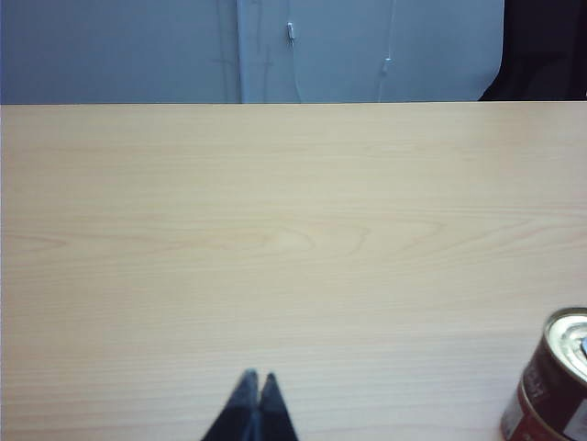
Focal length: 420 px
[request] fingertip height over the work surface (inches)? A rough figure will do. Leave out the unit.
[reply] 5
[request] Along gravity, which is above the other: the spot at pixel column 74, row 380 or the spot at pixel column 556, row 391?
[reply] spot at pixel column 556, row 391
